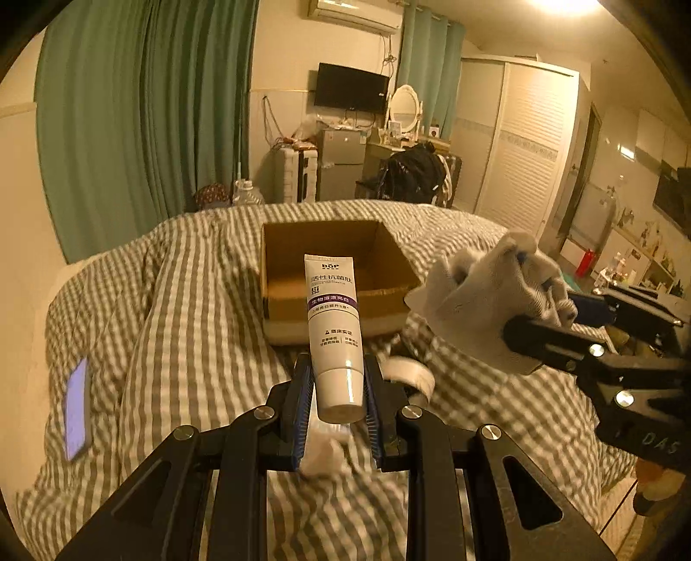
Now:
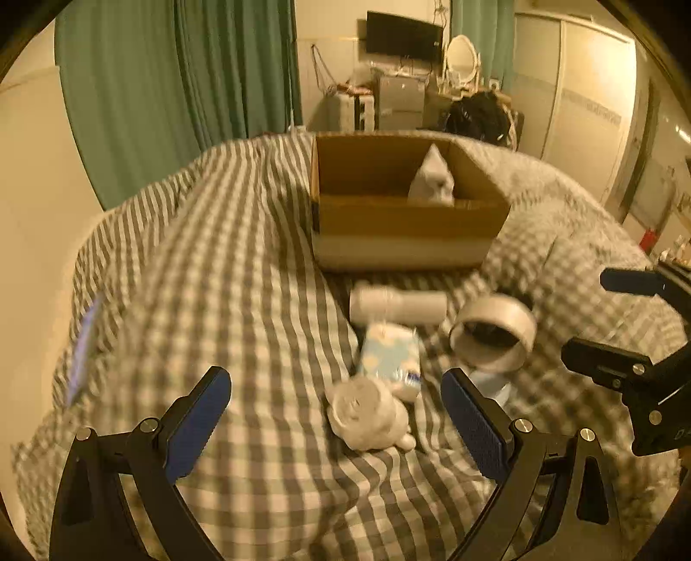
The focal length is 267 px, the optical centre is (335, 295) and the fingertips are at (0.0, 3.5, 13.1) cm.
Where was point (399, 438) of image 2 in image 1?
[339, 468]
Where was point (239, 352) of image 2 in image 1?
[225, 415]
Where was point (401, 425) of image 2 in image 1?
[339, 459]
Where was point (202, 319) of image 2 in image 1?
[194, 393]
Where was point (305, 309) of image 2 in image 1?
[263, 379]
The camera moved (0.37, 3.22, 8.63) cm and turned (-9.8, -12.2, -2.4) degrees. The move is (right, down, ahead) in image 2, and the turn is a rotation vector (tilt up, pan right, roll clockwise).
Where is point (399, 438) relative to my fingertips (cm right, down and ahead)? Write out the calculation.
Match in image 1: (339, 468)
Lens distortion: too large to triangulate
Depth by eye ≈ 17.3 cm
Right of the camera ≈ 4.8 cm
Down from the camera ≈ 10.6 cm
From the fingertips = (right, down, depth) − fingertips = (4.8, 10.6, 17.3) − (0.0, 3.5, 13.1) = (4.8, 7.1, 4.2) cm
Between the fingers? no
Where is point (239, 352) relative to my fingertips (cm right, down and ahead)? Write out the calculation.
Match in image 1: (225, 415)
Lens distortion: too large to triangulate
Depth by eye ≈ 16.7 cm
Right of the camera ≈ -6.4 cm
Down from the camera ≈ 3.8 cm
From the fingertips = (right, down, depth) − fingertips = (-6.4, 3.8, 16.7) − (0.0, 3.5, 13.1) = (-6.4, 0.3, 3.6) cm
Between the fingers? no
